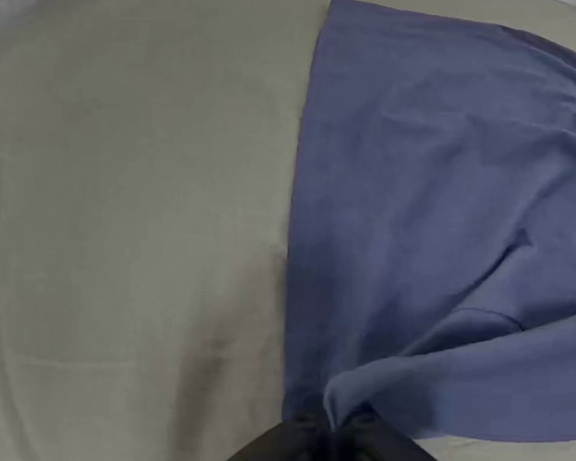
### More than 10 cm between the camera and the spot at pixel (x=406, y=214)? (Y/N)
Y.

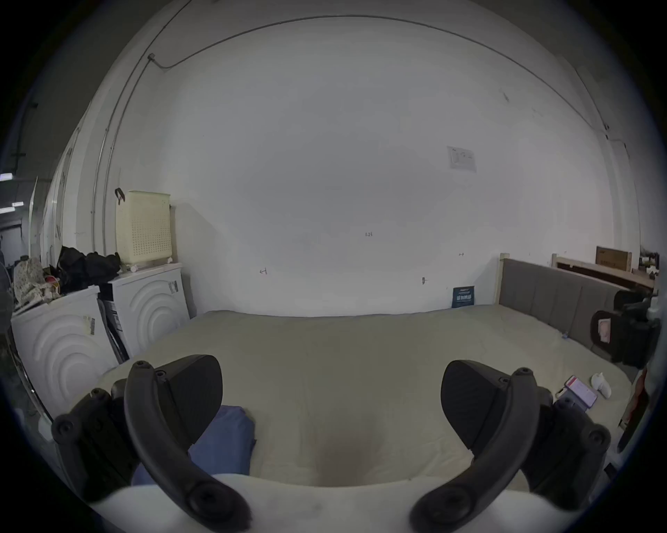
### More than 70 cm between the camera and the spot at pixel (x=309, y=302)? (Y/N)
Y.

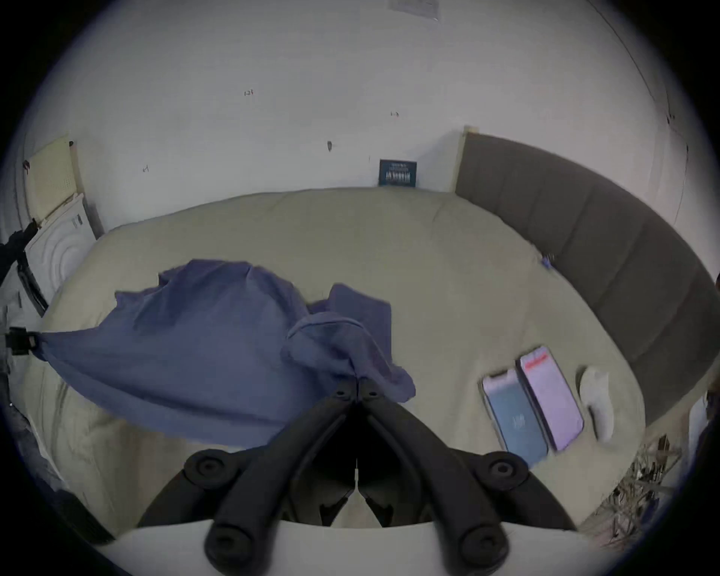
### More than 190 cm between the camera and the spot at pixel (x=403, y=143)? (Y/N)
N.

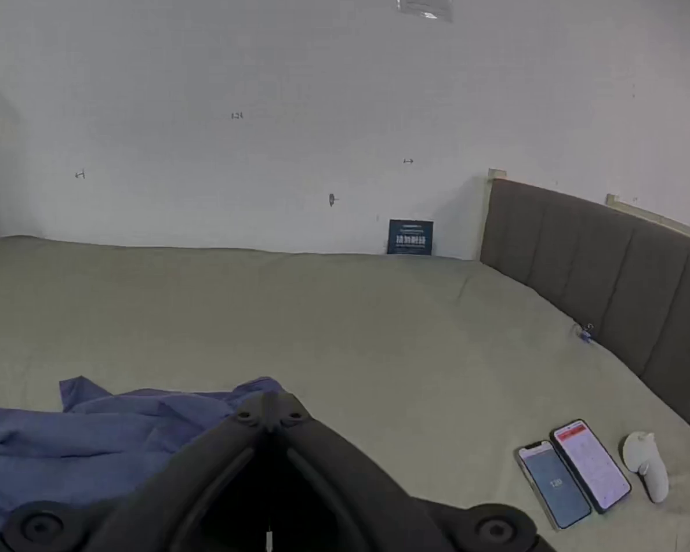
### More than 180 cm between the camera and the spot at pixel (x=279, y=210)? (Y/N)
N.

